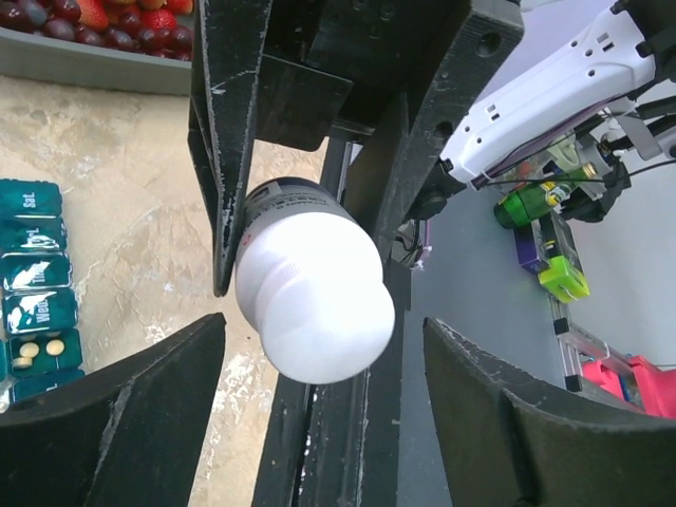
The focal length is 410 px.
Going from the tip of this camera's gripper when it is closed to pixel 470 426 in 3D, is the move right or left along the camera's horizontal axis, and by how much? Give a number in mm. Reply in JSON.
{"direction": "right", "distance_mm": 36}

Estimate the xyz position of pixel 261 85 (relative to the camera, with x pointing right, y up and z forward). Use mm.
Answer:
(-33, 68, 163)

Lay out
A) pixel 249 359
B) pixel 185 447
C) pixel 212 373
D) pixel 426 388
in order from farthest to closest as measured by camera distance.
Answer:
pixel 426 388
pixel 249 359
pixel 212 373
pixel 185 447

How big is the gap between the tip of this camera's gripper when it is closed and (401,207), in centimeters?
5.5

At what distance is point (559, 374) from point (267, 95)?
738mm

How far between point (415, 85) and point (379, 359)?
0.36 meters

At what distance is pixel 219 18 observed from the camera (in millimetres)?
117

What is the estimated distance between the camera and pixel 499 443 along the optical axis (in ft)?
0.25

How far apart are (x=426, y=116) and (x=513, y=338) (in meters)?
0.61

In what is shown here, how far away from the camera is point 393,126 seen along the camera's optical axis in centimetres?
16.0

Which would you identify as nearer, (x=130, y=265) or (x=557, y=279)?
(x=130, y=265)

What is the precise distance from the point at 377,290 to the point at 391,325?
1.2cm

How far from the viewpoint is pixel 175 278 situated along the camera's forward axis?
36.3 centimetres

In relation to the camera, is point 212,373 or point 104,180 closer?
point 212,373

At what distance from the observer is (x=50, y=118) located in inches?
13.82

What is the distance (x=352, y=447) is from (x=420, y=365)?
146 mm

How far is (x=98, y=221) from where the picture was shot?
13.44 inches

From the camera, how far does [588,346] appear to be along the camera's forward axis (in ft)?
2.58

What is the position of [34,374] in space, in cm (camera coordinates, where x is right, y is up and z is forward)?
(-19.9, -7.5, 26.1)

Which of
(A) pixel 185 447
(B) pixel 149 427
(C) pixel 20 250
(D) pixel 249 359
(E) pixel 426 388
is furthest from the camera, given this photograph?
(E) pixel 426 388

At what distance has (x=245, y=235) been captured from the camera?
14.2 centimetres

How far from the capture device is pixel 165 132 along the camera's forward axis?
42.0cm

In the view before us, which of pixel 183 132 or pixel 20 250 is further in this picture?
pixel 183 132

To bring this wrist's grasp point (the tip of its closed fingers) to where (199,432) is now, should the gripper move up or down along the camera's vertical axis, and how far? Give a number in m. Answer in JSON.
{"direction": "down", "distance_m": 0.028}

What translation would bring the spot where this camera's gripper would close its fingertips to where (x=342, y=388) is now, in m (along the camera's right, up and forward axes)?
(0.006, -0.111, 0.275)

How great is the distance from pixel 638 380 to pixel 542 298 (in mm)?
266

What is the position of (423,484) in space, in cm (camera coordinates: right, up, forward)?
(8.3, -24.0, 43.2)
